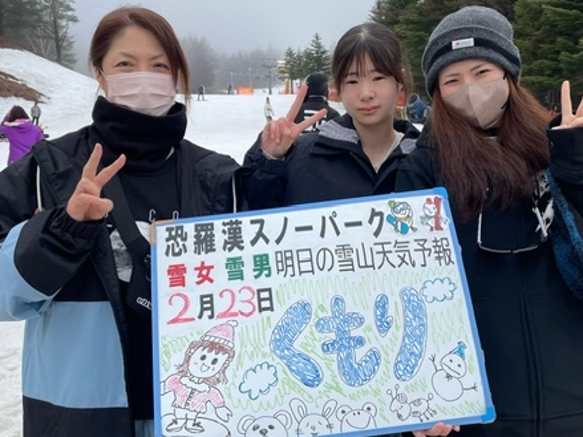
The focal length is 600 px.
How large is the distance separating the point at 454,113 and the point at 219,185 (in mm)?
825

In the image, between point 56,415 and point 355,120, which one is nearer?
point 56,415

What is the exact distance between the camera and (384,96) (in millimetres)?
2390

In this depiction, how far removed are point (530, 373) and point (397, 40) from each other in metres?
1.37

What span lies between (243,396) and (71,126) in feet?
97.2

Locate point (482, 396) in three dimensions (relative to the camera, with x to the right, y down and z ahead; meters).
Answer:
(0.54, 0.50, 1.69)

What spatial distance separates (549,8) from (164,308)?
28.1 meters

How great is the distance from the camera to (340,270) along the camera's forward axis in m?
1.78

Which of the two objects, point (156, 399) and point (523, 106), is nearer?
point (156, 399)

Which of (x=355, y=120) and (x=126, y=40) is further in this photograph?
(x=355, y=120)

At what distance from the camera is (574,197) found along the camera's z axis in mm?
1794

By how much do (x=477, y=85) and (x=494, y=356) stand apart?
87 centimetres

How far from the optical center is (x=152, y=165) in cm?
195

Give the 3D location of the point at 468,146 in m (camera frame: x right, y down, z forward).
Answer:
(0.56, -0.23, 1.90)

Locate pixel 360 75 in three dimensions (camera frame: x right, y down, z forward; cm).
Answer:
(28, -58, 238)

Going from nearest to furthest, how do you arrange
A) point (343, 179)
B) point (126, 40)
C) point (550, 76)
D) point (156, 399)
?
point (156, 399), point (126, 40), point (343, 179), point (550, 76)

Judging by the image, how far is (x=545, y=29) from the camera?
27.0 meters

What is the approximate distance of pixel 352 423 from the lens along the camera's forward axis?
1702mm

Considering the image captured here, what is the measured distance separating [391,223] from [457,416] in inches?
22.9

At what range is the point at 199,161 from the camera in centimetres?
204

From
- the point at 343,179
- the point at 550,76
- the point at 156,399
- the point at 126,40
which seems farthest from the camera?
the point at 550,76

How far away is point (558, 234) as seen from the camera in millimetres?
1787

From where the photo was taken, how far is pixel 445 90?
79.6 inches
